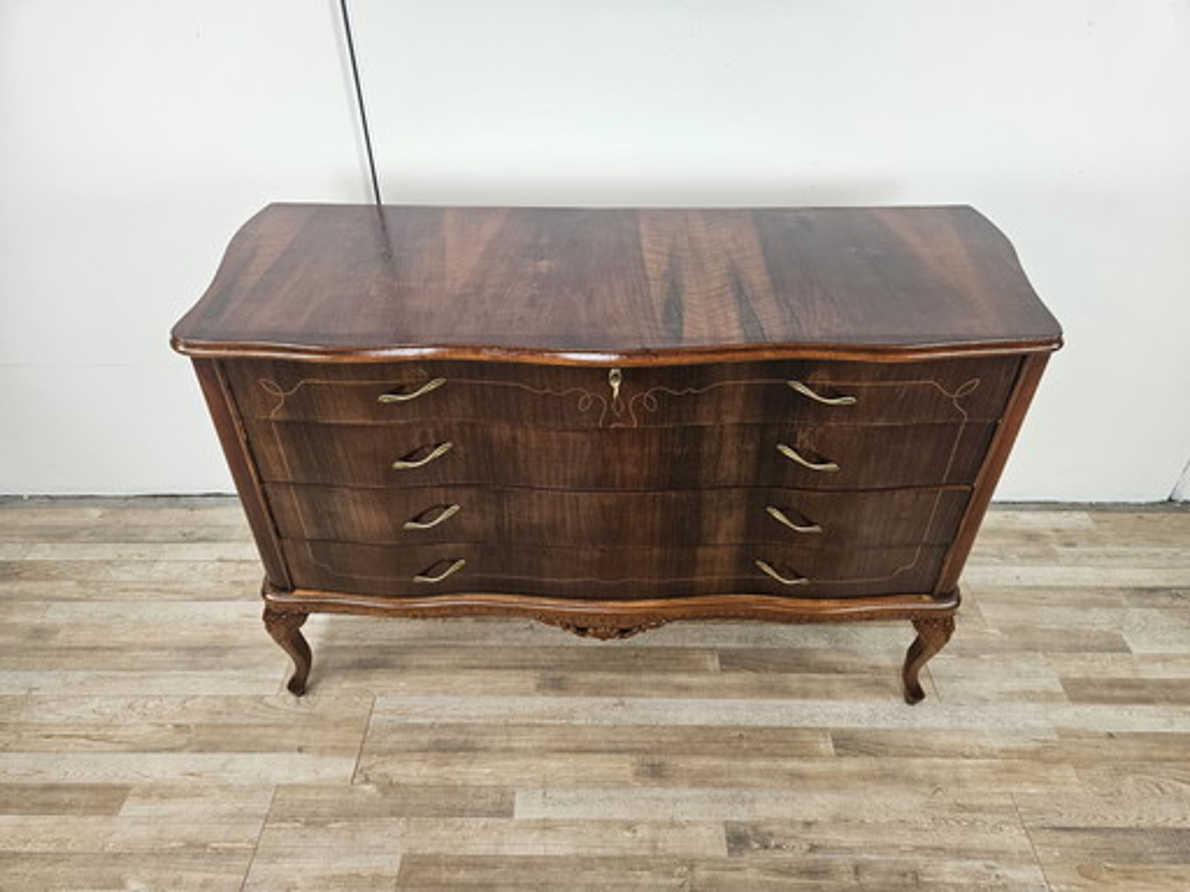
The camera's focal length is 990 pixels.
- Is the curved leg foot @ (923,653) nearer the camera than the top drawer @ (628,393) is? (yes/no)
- No
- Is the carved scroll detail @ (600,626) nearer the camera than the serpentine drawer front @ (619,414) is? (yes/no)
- No
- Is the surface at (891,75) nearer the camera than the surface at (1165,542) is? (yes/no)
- Yes
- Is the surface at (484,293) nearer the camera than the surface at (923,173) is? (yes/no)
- Yes
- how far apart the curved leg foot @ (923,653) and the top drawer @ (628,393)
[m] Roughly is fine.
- 0.9 m
